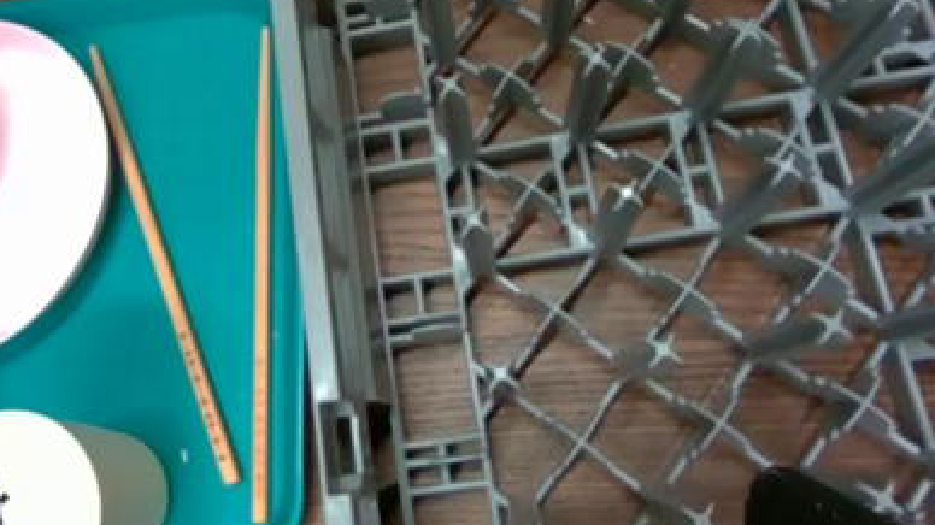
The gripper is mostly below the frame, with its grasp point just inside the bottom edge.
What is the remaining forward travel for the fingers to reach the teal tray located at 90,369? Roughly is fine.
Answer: around 24 cm
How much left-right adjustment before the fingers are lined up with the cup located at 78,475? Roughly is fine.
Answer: 10 cm to the left
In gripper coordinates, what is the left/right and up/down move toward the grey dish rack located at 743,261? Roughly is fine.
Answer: 16 cm to the right / 8 cm down
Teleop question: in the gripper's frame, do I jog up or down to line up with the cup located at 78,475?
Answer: down
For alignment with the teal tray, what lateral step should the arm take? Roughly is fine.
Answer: 14 cm to the left
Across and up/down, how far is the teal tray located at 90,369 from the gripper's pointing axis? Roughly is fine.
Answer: 14 cm to the left / 15 cm down
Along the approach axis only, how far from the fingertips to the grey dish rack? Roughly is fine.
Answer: around 22 cm
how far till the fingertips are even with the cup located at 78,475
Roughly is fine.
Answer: around 14 cm
